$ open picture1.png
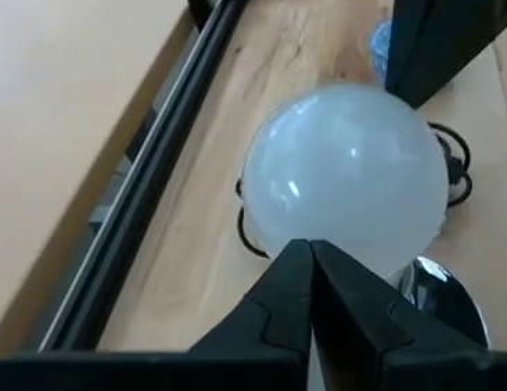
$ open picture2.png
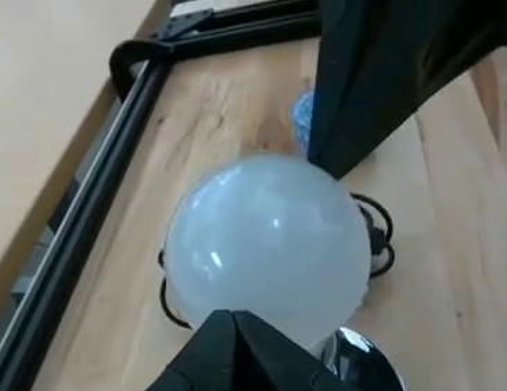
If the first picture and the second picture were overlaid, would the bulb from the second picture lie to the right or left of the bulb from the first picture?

left

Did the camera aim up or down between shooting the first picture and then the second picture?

up

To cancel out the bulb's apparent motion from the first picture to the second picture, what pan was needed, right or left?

left

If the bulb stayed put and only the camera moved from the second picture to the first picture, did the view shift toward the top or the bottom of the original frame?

the bottom

